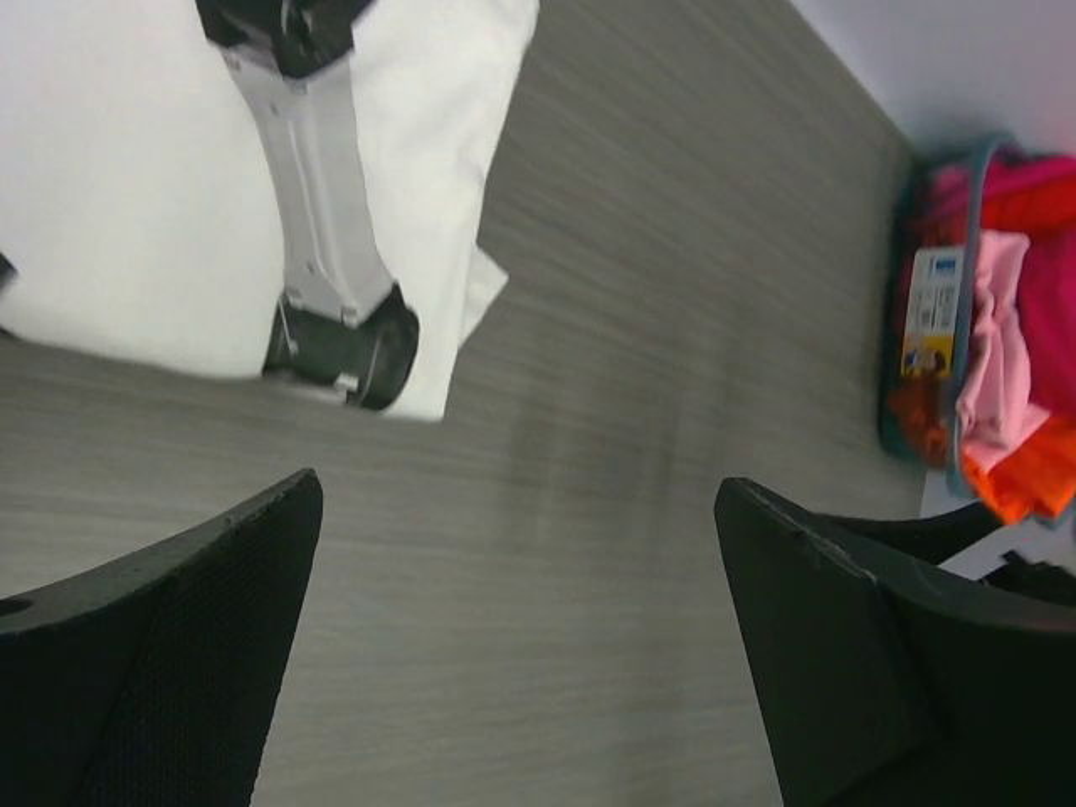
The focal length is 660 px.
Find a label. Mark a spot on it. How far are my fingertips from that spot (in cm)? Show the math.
Where the fingertips would meet: pixel (524, 488), depth ≈ 14.9 cm
Label: pixel (928, 348), depth ≈ 64.0 cm
Forward = object depth - fingertip depth = 64.0 - 14.9 = 49.1 cm
Right of the fingertips ≈ 38.4 cm
Down from the fingertips ≈ -7.5 cm
Straight-line distance = √(forward² + right² + down²) = √(49.1² + 38.4² + (-7.5)²) = 62.8 cm
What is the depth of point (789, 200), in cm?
56.0
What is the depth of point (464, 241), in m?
0.299
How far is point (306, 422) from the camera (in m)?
0.316
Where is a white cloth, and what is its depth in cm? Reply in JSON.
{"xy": [140, 222], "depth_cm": 21.5}
